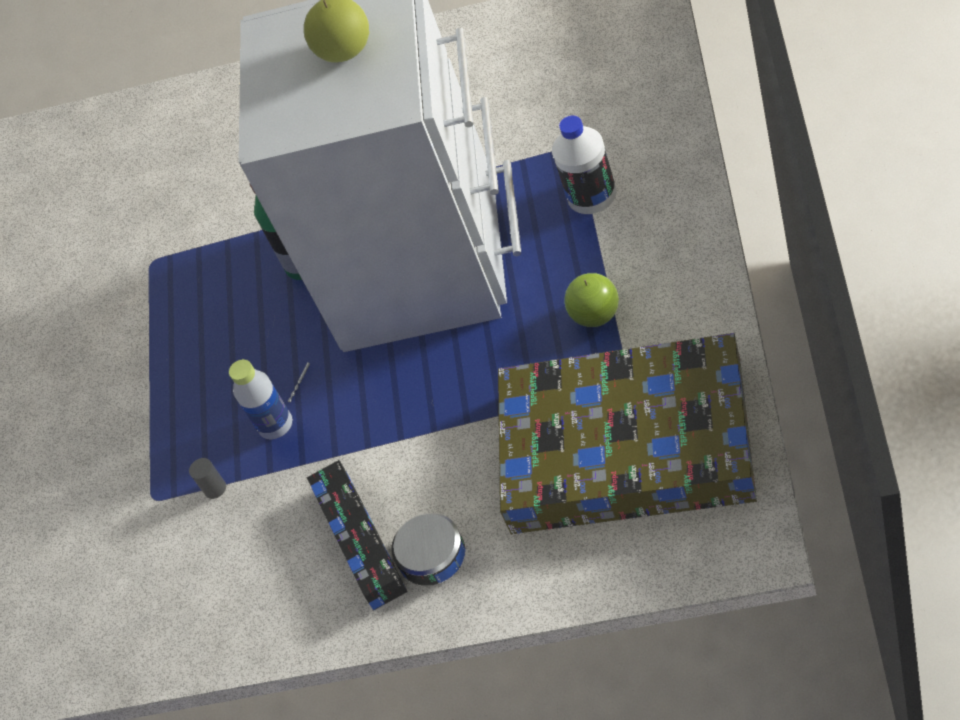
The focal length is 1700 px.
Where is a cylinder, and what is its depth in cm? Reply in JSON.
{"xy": [207, 478], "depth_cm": 214.8}
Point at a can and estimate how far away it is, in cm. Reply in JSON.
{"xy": [428, 549], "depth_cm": 201.8}
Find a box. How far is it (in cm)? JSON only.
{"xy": [624, 435], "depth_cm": 201.5}
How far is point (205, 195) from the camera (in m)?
2.509
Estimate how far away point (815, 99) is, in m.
3.392
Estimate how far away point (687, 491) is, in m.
1.963
